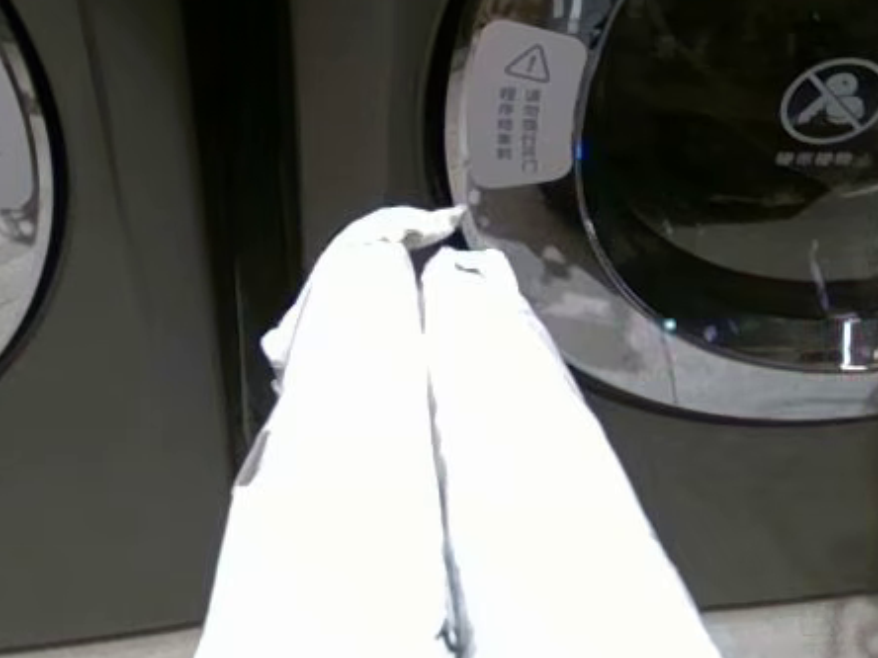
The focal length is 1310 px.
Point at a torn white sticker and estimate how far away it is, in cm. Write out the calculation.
Pixel: (528, 60)
Edge pixels: (464, 99), (574, 113)
Size in pixels = √((574 - 464)² + (113 - 99)²) = 111 px
Real size ≈ 5.4 cm
Distance from the camera = focal length × real size / size in pixels = 1310 × 5.4 / 111 = 63.7 cm
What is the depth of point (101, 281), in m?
0.730
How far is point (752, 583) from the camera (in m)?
1.040
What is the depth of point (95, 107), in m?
0.633
